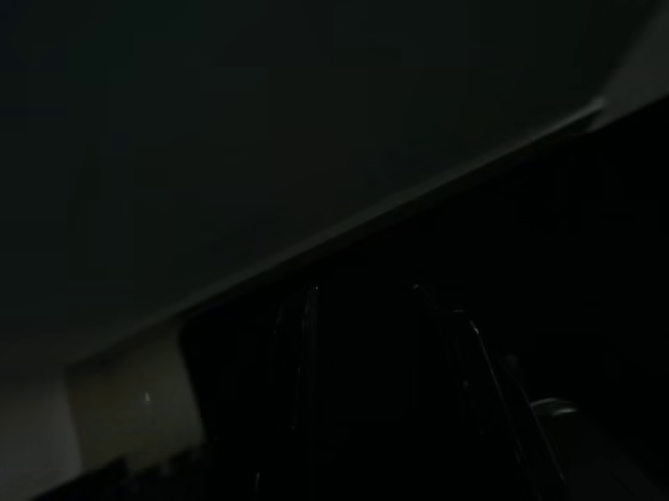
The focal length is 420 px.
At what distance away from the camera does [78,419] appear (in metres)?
0.842

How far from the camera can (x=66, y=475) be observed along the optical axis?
0.826 m

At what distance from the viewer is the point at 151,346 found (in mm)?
812

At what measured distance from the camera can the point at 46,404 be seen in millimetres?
839

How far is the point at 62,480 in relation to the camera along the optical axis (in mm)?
826

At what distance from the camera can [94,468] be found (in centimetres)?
82.1

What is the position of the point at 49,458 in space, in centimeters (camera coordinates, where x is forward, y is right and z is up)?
(82.5, -56.9, -41.4)

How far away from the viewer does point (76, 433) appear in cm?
84.3

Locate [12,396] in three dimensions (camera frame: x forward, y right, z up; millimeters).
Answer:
(800, -624, -281)

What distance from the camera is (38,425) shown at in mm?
826

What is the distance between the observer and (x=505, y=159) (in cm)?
62.2
